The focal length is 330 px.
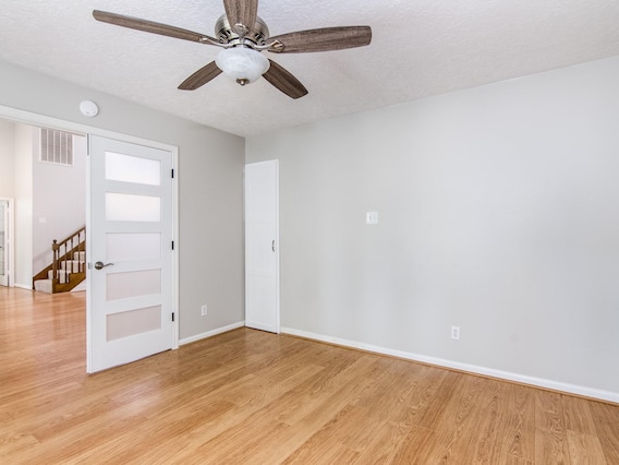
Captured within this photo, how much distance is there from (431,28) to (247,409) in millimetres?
2846

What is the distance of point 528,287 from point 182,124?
3.77 meters

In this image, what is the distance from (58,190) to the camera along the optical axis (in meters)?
7.69

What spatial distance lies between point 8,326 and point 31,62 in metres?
3.68

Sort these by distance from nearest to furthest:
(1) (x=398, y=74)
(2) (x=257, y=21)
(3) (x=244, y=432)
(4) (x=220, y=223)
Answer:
1. (2) (x=257, y=21)
2. (3) (x=244, y=432)
3. (1) (x=398, y=74)
4. (4) (x=220, y=223)

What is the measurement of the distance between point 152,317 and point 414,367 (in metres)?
2.70

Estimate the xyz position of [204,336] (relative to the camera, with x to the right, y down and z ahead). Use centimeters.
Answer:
(-126, 125, 398)

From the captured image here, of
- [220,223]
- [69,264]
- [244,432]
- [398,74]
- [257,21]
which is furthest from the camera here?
[69,264]

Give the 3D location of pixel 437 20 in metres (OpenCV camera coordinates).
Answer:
(0.77, -1.28, 2.02)

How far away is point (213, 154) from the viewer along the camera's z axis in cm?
411

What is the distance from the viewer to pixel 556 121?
8.80ft

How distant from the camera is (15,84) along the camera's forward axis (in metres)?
2.54

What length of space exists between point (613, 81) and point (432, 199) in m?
1.52

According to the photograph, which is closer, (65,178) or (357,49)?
(357,49)

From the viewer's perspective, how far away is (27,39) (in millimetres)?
2205

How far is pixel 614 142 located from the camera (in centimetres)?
250

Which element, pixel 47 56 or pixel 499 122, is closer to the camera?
pixel 47 56

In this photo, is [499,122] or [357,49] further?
[499,122]

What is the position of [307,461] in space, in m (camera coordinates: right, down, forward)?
(-0.01, 1.28, 1.87)

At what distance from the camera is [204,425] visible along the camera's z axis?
2205mm

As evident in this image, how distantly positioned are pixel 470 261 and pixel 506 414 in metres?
1.21

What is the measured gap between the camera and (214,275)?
13.6 ft

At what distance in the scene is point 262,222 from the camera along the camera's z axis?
4.39m
